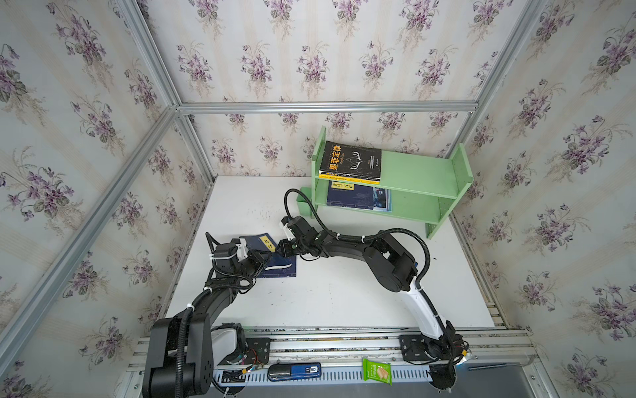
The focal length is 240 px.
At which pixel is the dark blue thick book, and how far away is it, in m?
(355, 195), 0.977 m
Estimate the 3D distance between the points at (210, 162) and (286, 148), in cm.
38.8
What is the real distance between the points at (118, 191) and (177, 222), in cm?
36.0
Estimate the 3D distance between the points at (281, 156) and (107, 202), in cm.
71.4
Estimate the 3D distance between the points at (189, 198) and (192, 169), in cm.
13.4
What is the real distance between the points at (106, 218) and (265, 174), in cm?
72.2
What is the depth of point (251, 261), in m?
0.788
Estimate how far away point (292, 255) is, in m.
0.867
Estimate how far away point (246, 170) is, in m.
1.246
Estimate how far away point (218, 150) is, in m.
1.172
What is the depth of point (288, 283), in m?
0.889
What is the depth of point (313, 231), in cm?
80.2
